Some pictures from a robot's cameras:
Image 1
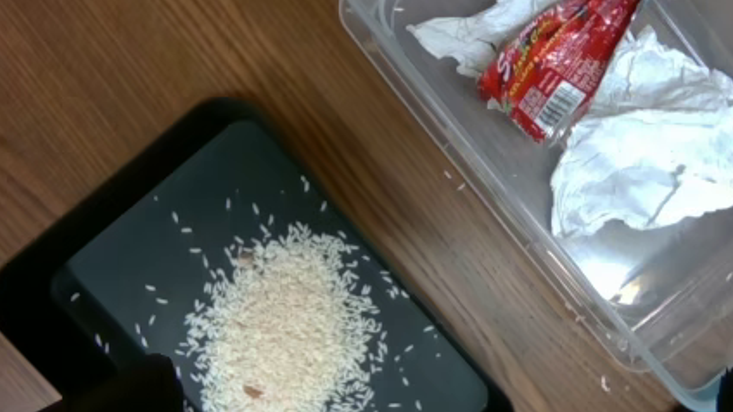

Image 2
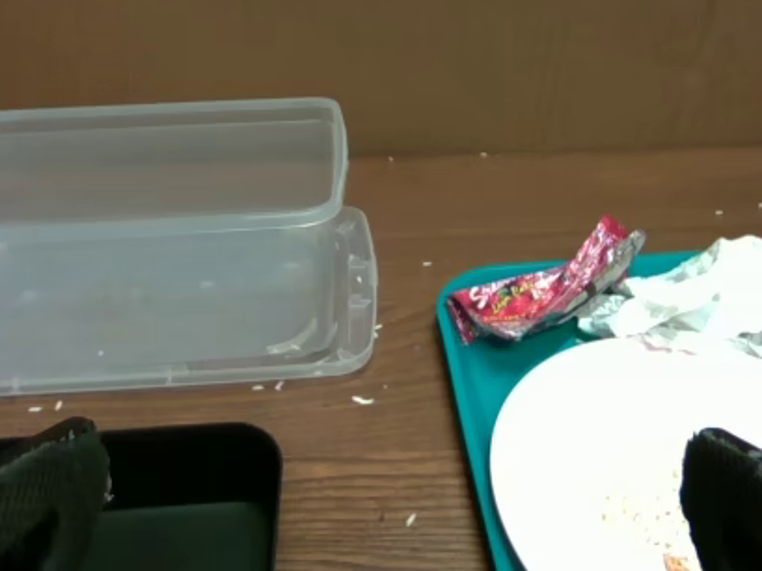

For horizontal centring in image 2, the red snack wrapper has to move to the left.
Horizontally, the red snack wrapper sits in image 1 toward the right.
